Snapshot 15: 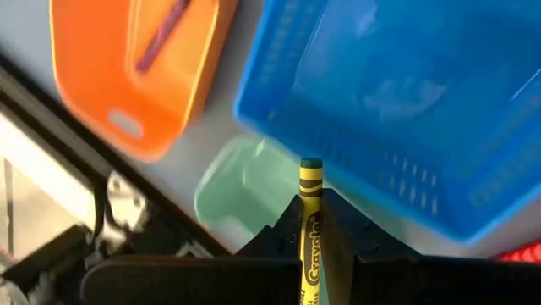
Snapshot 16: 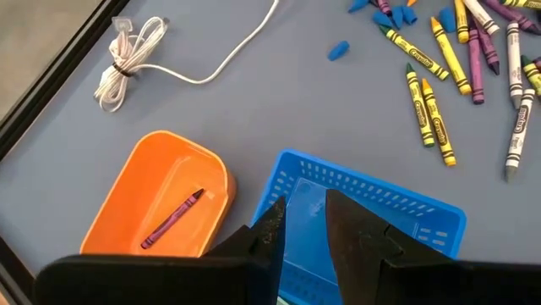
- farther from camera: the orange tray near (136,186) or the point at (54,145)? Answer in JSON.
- {"estimate": "point at (54,145)"}
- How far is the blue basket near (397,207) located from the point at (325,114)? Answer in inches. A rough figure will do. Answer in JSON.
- {"estimate_in": 5}
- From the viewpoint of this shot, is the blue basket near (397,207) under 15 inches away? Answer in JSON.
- {"estimate": true}
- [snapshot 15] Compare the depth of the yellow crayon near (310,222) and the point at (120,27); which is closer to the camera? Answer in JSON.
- {"estimate": "yellow crayon near (310,222)"}
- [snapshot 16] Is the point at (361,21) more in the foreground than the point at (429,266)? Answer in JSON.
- {"estimate": false}
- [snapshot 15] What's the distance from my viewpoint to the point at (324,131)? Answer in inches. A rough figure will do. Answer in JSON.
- {"estimate_in": 7}
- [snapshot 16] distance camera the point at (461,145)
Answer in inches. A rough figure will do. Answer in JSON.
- {"estimate_in": 10}
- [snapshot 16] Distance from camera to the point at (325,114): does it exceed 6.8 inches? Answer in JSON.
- {"estimate": true}
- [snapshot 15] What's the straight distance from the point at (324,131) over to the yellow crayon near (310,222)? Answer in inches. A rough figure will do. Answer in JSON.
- {"estimate_in": 4}
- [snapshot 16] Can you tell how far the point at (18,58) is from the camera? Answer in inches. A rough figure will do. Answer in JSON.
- {"estimate_in": 64}
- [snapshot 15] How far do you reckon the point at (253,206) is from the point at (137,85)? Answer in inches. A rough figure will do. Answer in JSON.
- {"estimate_in": 6}
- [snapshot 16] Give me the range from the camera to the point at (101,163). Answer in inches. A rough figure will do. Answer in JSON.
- {"estimate_in": 13}
